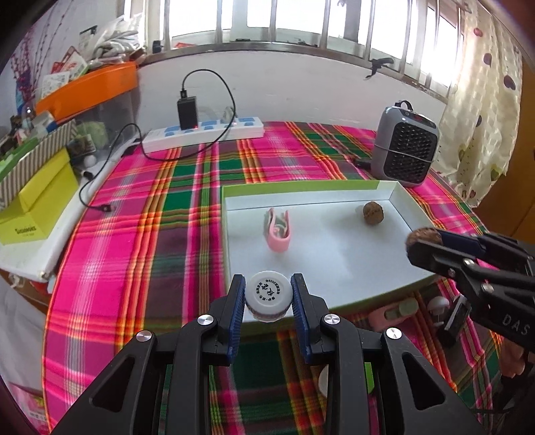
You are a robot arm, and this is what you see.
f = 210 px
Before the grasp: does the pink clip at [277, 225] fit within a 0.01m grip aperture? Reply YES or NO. NO
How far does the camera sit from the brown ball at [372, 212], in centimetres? 21.8
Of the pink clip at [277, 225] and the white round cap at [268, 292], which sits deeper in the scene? pink clip
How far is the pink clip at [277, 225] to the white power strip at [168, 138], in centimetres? 30.3
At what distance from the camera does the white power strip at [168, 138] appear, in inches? 13.5
